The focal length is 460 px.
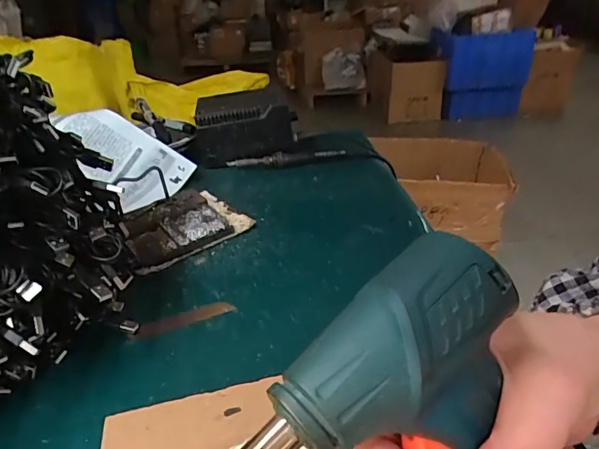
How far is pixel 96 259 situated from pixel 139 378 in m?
0.102

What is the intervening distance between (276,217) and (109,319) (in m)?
0.244

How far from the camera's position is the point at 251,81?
136.9 centimetres

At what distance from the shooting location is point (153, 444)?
269mm

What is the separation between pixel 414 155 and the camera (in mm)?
1515

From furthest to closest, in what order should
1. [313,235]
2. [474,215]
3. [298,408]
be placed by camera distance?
[474,215] → [313,235] → [298,408]

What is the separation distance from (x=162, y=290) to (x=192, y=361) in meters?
0.112

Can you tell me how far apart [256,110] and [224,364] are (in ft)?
1.409

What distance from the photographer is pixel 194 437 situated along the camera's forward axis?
10.67 inches

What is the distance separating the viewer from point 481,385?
0.167 m

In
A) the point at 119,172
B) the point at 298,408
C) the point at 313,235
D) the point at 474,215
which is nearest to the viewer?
the point at 298,408

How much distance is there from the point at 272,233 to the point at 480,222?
852mm

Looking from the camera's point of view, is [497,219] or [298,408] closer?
[298,408]

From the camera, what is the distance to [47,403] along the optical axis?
1.105ft

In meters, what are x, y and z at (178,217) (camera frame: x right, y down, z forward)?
(-0.147, -0.009, 0.552)

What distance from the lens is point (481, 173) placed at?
1447mm

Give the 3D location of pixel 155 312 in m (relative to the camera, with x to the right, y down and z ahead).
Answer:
(-0.135, 0.082, 0.424)

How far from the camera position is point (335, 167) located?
2.255 ft

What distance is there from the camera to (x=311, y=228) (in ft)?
1.811

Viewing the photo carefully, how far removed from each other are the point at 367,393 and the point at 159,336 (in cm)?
30.1

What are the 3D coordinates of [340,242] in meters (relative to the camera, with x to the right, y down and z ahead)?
(0.048, 0.021, 0.530)

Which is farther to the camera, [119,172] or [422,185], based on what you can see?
[422,185]

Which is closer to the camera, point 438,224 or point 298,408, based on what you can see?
point 298,408
